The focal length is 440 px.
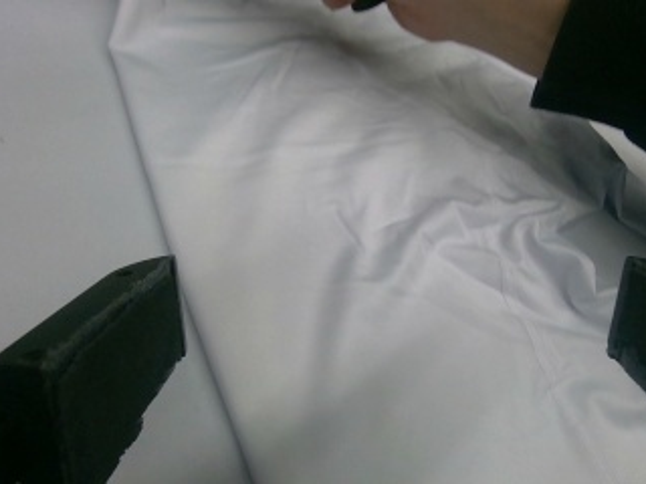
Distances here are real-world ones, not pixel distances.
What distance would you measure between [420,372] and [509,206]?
11.7cm

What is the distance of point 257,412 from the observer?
13.9cm

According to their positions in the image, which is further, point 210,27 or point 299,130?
point 210,27

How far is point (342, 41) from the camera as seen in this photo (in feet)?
0.949

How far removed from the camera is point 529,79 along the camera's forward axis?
13.02 inches

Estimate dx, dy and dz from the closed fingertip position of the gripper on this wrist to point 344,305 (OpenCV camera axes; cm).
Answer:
(-1.1, 1.8, 5.9)

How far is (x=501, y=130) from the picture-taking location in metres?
0.276

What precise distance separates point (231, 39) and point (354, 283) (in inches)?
6.72

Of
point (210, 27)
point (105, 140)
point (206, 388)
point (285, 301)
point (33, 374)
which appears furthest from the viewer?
point (210, 27)

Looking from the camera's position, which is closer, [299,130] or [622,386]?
[622,386]

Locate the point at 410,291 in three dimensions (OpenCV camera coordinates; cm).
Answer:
(3.7, 2.1, 18.2)

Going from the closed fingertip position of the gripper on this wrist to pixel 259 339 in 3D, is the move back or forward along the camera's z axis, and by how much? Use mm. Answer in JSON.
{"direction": "forward", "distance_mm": 42}

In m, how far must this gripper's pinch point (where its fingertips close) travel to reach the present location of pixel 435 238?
0.098

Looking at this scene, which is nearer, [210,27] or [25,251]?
[25,251]

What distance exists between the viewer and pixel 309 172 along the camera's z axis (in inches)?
8.23

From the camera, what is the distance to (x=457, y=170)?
23.8 centimetres

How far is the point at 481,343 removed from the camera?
175 mm

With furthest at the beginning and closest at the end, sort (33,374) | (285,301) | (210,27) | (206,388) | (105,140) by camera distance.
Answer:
(210,27) → (105,140) → (285,301) → (206,388) → (33,374)

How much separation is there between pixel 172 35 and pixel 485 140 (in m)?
0.191

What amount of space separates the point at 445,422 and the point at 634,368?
0.282ft

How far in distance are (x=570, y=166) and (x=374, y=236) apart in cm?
16.5

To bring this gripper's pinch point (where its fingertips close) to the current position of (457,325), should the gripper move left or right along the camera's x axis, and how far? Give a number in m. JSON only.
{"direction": "right", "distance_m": 0.037}

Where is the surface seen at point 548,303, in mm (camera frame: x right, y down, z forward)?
(106, 29, 197)

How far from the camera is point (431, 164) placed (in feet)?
0.772

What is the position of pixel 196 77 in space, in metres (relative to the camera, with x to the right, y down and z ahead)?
(-0.064, -0.085, 0.229)

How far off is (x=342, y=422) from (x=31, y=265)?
11.5 cm

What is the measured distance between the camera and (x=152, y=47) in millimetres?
235
